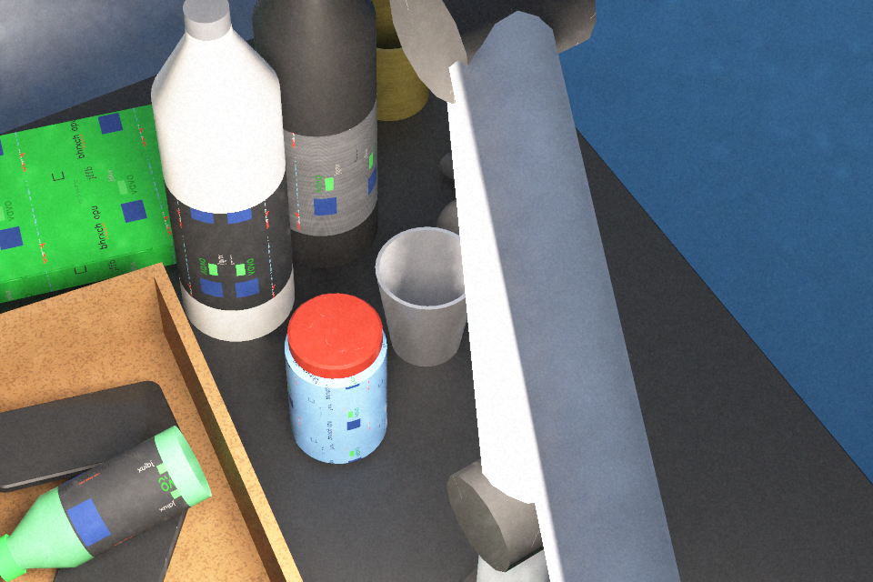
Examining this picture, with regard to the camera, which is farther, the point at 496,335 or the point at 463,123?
the point at 496,335

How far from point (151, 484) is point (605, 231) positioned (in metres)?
0.449

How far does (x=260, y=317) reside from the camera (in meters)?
1.340

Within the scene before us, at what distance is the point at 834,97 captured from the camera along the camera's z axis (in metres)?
2.509

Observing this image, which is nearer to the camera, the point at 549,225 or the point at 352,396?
the point at 549,225

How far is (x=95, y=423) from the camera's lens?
128.0cm

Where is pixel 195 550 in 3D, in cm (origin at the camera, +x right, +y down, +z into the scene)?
(-17.1, 18.4, 124.2)

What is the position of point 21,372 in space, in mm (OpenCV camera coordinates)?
(-313, 61, 1320)

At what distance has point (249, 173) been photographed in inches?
47.59

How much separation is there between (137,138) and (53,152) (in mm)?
69

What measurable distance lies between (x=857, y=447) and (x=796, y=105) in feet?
1.881

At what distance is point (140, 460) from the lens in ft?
3.909

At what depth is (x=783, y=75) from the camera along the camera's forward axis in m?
2.534

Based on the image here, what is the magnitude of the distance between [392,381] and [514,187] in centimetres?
60.6

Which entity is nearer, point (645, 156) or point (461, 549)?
point (461, 549)

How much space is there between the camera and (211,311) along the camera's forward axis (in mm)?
1330

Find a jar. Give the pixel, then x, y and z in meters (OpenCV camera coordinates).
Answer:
(336, 377), at (-0.068, 0.060, 1.201)

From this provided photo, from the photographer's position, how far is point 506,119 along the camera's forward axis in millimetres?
759
